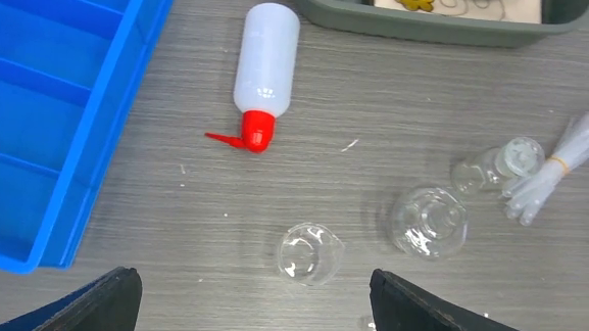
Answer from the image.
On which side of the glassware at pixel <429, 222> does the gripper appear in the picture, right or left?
left

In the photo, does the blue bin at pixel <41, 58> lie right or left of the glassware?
left

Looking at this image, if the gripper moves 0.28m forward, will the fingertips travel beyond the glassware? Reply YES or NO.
YES

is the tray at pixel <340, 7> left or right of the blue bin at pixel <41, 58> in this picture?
right

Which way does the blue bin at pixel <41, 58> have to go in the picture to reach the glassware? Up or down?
down

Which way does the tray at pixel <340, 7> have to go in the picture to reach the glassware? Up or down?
down

